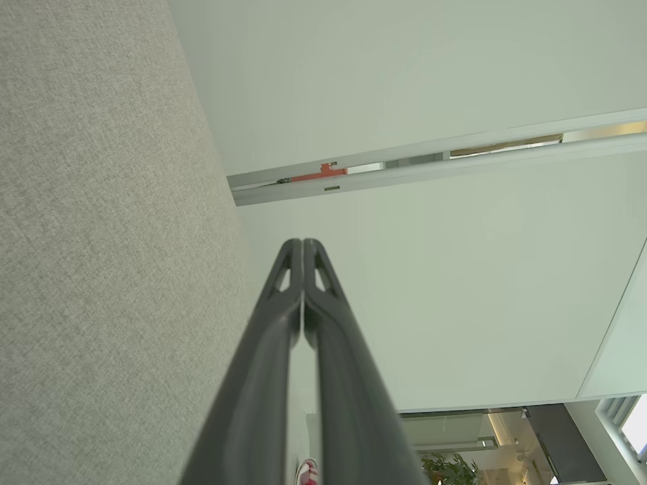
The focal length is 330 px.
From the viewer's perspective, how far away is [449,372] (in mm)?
1102

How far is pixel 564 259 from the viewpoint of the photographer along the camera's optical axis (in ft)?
2.88

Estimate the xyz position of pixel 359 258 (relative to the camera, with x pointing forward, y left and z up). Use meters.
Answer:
(0.862, -0.092, -0.040)

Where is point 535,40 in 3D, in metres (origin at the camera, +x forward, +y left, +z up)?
(0.618, -0.393, 0.376)

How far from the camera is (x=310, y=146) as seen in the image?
0.71 meters

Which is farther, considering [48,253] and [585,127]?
[585,127]

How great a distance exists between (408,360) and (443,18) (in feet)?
3.00

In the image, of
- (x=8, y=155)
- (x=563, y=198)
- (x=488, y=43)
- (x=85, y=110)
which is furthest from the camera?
(x=563, y=198)

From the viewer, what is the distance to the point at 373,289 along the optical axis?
91.7cm

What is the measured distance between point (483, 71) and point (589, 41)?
0.20m

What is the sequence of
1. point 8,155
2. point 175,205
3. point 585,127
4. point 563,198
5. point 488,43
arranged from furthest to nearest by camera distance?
point 563,198 > point 585,127 > point 488,43 > point 175,205 > point 8,155

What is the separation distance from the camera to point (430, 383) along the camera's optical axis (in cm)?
113.7

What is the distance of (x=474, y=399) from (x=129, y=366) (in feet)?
4.13

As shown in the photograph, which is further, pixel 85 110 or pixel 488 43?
pixel 488 43

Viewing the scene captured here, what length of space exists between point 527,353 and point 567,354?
12.3 cm

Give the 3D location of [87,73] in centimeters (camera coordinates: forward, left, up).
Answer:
(18.5, 14.6, 10.6)

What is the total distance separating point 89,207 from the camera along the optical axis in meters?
0.18

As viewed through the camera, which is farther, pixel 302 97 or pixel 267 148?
pixel 267 148

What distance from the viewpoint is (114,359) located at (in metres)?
0.18

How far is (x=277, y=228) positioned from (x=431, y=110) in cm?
42.9

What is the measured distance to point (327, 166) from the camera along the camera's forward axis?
738 mm

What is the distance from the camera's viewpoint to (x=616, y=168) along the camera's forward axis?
0.75m

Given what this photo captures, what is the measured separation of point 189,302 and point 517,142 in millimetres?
743
